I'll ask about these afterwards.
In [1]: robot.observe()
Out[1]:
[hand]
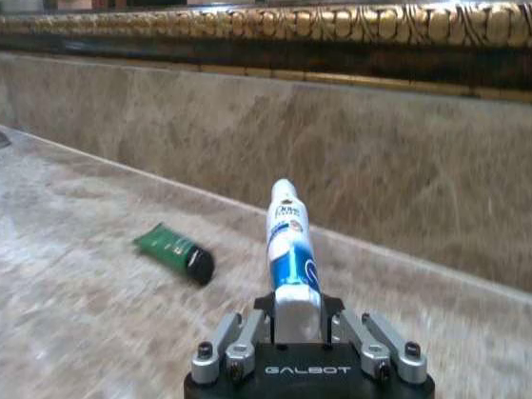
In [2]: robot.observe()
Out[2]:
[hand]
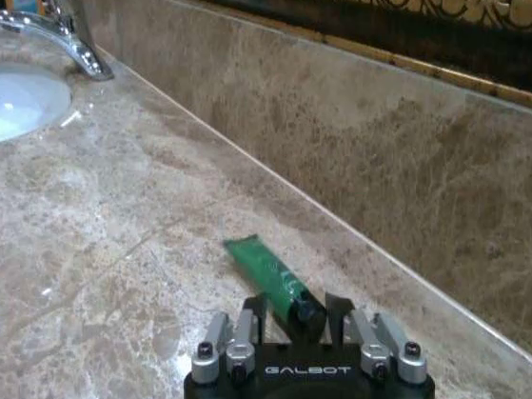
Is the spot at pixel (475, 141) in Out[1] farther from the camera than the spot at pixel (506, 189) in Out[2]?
Yes.
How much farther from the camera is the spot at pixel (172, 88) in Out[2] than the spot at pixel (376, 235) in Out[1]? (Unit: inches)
9.6 inches.
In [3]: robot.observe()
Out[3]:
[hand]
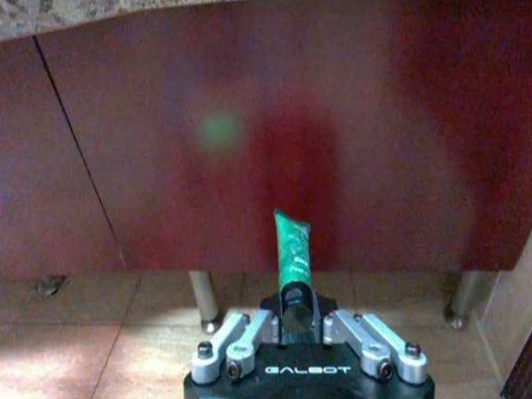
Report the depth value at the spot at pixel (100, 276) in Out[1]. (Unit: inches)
12.0 inches.
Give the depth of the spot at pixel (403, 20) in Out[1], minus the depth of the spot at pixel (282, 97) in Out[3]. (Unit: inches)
-8.1 inches.
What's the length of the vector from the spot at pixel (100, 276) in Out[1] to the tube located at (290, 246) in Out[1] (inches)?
7.7 inches.
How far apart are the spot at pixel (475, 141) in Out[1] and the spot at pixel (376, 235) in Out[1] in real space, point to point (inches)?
4.2 inches.
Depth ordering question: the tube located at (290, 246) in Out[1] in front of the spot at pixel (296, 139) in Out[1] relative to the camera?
Yes.
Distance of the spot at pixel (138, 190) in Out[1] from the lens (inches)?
17.9 inches.
